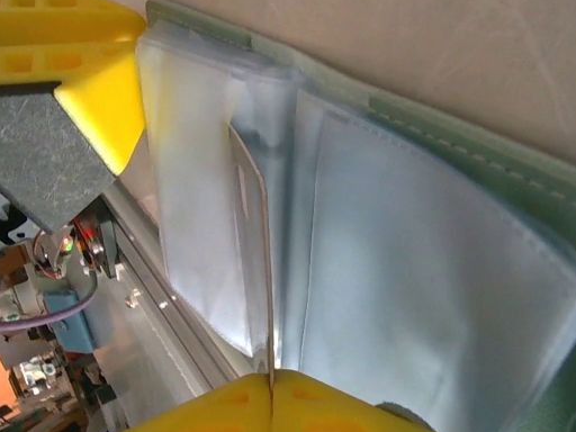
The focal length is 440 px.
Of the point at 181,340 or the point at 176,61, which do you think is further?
the point at 181,340

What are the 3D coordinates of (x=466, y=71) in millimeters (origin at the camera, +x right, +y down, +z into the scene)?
(28, -22, 71)

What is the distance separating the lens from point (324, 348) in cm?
11.2

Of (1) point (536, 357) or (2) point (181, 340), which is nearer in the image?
(1) point (536, 357)

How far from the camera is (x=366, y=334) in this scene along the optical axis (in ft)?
0.32

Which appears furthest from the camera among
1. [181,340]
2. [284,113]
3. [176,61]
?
[181,340]

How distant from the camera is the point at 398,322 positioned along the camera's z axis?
0.09 m

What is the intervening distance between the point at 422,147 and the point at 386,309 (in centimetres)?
3.3

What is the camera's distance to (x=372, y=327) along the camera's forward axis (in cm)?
9.4

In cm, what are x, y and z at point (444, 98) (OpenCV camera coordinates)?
(2.6, -1.9, 7.5)

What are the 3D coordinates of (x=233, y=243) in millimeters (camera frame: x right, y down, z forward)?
(-16, 8, 128)

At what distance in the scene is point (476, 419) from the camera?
0.08 m

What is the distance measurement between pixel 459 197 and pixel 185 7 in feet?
0.34

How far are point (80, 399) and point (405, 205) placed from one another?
12.007ft

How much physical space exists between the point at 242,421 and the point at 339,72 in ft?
0.22

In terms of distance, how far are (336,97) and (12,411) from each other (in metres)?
3.94

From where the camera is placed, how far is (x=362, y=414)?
2.79 inches

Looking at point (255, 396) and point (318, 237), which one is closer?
point (255, 396)

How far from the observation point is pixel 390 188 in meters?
0.08

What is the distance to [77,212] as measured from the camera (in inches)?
5.78

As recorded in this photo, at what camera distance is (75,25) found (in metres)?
0.15

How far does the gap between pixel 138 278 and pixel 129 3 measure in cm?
19.6

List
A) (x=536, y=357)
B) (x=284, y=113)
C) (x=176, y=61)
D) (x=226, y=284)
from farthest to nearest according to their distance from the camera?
(x=226, y=284) → (x=176, y=61) → (x=284, y=113) → (x=536, y=357)
